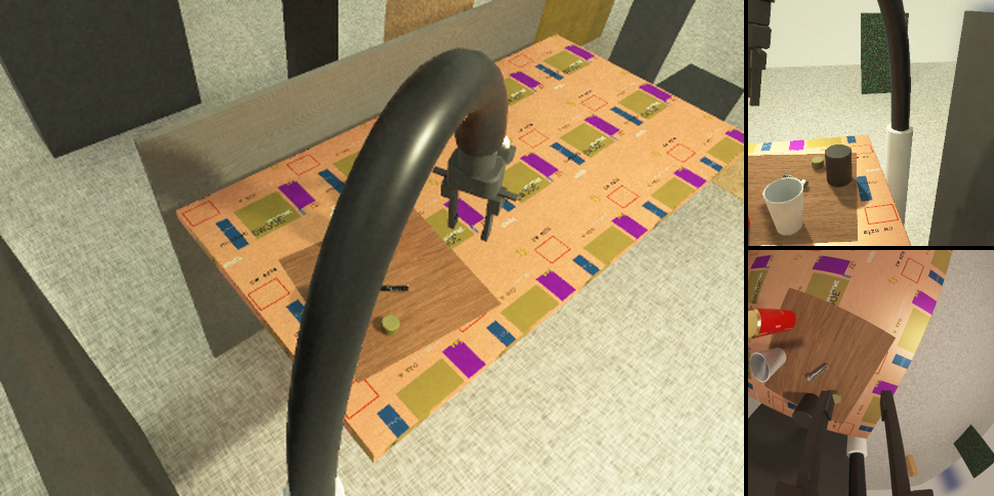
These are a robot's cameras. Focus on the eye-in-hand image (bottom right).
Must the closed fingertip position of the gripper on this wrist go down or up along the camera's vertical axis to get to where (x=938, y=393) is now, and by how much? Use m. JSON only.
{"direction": "down", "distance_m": 0.221}

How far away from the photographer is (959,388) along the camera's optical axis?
1322 millimetres

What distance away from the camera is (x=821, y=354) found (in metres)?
0.281

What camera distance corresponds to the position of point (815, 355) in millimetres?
281

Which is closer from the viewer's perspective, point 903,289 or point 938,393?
point 903,289

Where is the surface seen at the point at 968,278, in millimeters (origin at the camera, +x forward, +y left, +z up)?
(765, -1131, 1079)

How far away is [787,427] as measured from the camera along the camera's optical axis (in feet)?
1.838

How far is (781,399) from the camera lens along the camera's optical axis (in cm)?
32.2

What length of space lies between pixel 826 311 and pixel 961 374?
1.595m

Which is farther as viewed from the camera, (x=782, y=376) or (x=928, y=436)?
(x=928, y=436)

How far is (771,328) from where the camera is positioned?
157 mm

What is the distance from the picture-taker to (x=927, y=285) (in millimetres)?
230

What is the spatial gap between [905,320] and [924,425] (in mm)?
1668

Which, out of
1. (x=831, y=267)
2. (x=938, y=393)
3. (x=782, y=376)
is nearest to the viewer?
(x=831, y=267)

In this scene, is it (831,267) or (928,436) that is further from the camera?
(928,436)

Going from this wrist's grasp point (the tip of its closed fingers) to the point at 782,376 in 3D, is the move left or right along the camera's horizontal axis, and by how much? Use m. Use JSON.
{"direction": "left", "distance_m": 0.248}

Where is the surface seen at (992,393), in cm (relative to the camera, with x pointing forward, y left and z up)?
(151.9, -241.4, -39.9)

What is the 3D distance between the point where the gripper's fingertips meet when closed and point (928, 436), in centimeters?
209.5

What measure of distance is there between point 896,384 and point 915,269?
319mm

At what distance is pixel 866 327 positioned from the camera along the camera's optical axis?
10.49 inches

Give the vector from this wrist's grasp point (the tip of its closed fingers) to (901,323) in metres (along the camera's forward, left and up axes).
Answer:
(0.154, -0.088, 0.141)

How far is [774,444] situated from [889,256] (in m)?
0.888

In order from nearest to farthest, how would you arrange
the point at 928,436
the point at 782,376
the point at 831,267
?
the point at 831,267 < the point at 782,376 < the point at 928,436

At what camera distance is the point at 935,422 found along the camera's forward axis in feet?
4.981

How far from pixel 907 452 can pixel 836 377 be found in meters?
2.176

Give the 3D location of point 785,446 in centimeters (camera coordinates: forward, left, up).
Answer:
(44.8, 45.1, -39.1)

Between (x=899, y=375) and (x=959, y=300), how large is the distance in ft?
4.213
